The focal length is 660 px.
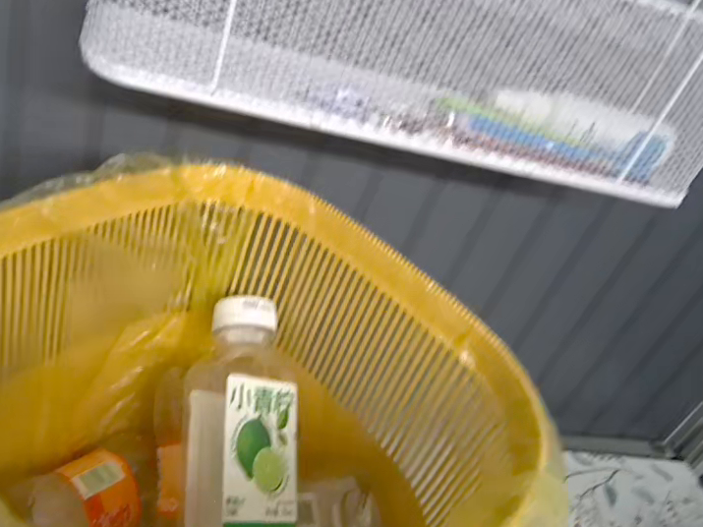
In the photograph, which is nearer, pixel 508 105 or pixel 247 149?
pixel 508 105

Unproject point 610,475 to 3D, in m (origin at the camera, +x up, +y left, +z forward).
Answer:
(-0.223, -0.283, 0.795)

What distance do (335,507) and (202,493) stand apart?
83 mm

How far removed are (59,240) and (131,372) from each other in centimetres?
12.8

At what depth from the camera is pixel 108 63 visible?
314 mm

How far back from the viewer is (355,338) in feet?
1.34

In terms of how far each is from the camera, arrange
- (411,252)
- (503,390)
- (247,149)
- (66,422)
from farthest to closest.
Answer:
(411,252), (247,149), (66,422), (503,390)

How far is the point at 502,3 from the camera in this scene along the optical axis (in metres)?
0.36

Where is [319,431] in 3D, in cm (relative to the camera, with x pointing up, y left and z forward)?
(-10.3, 2.4, 43.7)

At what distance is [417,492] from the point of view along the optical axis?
0.39m

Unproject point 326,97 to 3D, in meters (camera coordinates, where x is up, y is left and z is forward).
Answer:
(0.085, 0.016, 0.368)

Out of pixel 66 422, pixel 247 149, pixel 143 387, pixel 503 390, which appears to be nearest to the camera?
pixel 503 390

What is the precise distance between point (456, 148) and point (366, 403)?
15.3cm

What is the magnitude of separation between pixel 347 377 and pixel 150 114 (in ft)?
0.75

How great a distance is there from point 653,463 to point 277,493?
0.61 metres

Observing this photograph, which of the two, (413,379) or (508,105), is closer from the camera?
(413,379)

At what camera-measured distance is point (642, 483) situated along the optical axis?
0.81 m

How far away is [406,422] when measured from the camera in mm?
395

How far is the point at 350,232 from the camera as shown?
15.57 inches

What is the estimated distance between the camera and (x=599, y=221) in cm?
65.3

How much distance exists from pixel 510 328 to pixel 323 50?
0.44 m

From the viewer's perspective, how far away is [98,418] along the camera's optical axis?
1.394ft

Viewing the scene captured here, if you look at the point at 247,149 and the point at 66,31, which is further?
the point at 247,149
